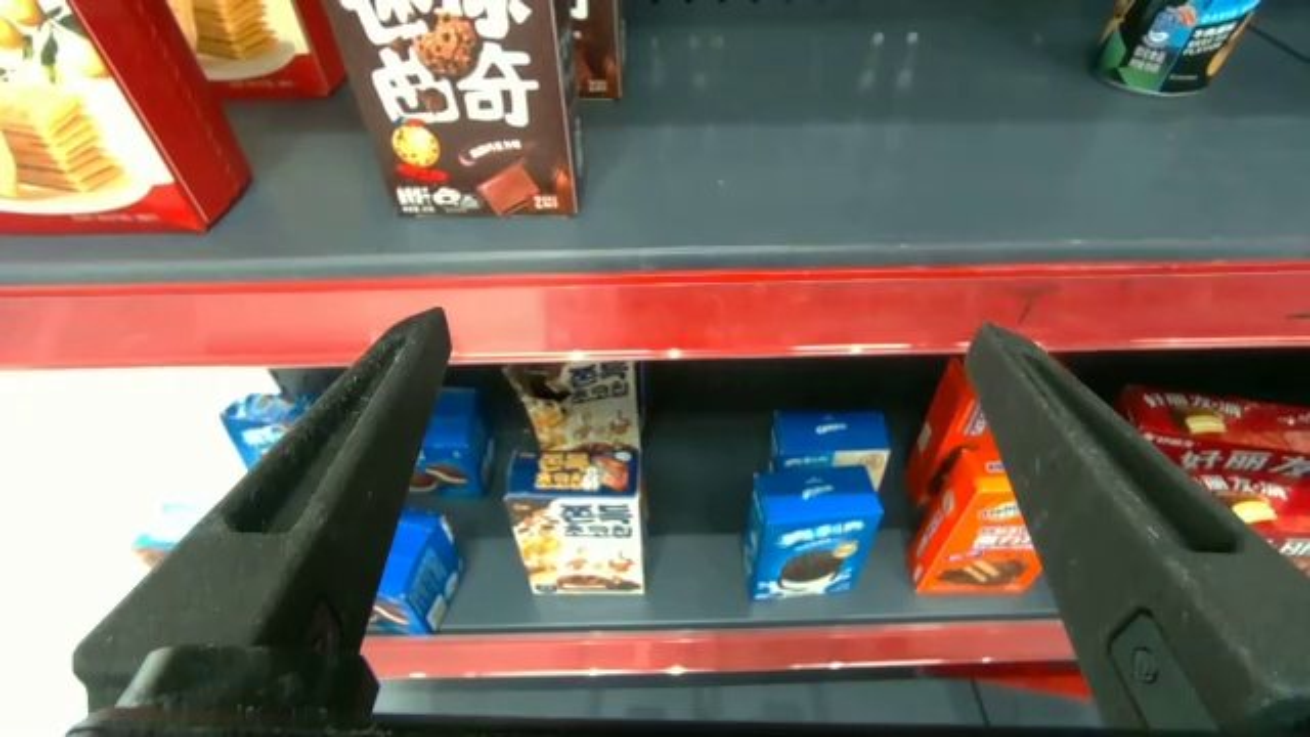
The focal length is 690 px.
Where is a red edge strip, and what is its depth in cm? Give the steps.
Position in the image: (1079, 306)
Edges: (654, 272), (655, 356)
Span in pixels = sqrt((655 - 654)^2 + (356 - 272)^2) = 84 px
True span ≈ 3.8 cm
Distance from the camera = focal length * true span / span in pixels = 690 * 3.8 / 84 = 31.2 cm
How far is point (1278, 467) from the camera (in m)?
0.60
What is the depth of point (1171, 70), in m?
0.40
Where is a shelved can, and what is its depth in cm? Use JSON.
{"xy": [1171, 37], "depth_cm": 38.9}
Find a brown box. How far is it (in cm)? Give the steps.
Position in the image: (457, 64)
Edges: (361, 108), (574, 108)
Span in pixels = 574 - 361 = 213 px
True span ≈ 9.1 cm
Distance from the camera = focal length * true span / span in pixels = 690 * 9.1 / 213 = 29.5 cm
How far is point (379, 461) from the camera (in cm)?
9.9
